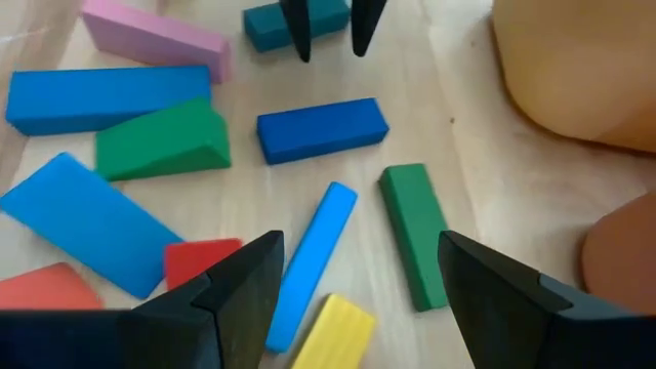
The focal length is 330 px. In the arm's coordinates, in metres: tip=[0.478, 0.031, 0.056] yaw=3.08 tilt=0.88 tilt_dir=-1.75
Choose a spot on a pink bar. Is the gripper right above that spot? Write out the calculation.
Pink bar: at (154, 37)
Where the gripper would land: (335, 282)
Gap right in the picture ≈ -0.101 m
Gap up in the picture ≈ 0.114 m
Picture right, in the arm's axes = (cos(yaw), sin(yaw)) = (cos(3.08), sin(3.08)) = (-0.998, 0.062)
Picture up, in the arm's axes = (-sin(yaw), cos(yaw)) = (-0.062, -0.998)
Move = gap right · picture right + gap up · picture up = -0.101 · (-0.998, 0.062) + 0.114 · (-0.062, -0.998) = (0.094, -0.120) m
New position = tip + move = (0.478, 0.031) + (0.094, -0.120) = (0.572, -0.089) m
Distance to move = √(0.094² + (-0.120)²) = 0.152 m
Lined up (within 0.02 m)? 0.152 ≥ 0.02, so no
